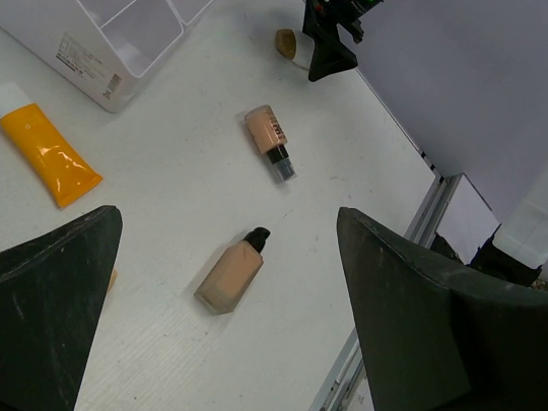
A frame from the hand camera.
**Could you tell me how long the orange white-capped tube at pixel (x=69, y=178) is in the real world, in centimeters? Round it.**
approx. 12 cm

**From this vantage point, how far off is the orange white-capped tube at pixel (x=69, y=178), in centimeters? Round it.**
approx. 35 cm

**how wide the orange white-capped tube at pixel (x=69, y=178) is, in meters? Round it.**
approx. 0.03 m

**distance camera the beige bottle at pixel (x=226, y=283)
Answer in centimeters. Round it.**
approx. 37 cm

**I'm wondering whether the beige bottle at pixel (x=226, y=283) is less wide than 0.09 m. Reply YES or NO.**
YES

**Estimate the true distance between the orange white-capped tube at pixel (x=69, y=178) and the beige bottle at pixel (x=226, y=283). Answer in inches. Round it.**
approx. 7 in

